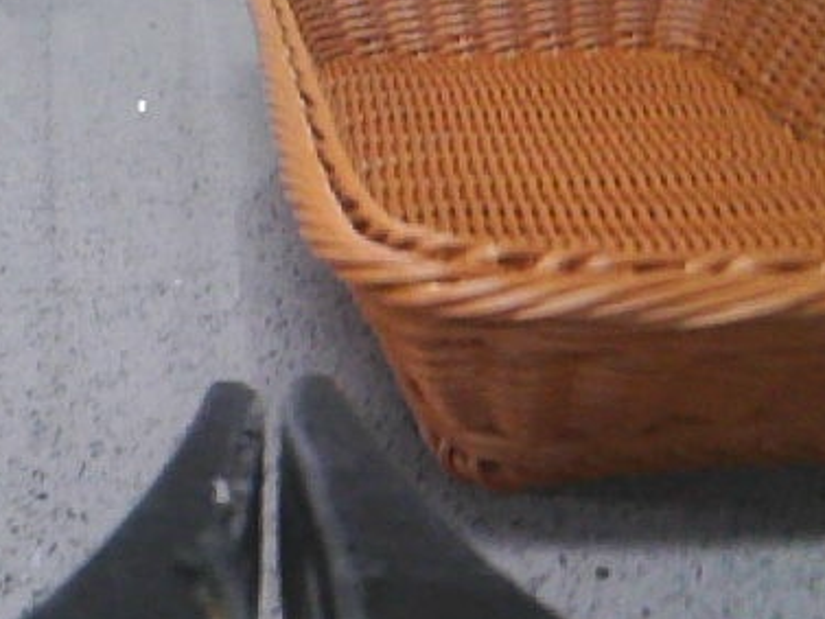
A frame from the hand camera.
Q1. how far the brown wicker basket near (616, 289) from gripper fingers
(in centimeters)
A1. Around 9.7 cm, I'd say.

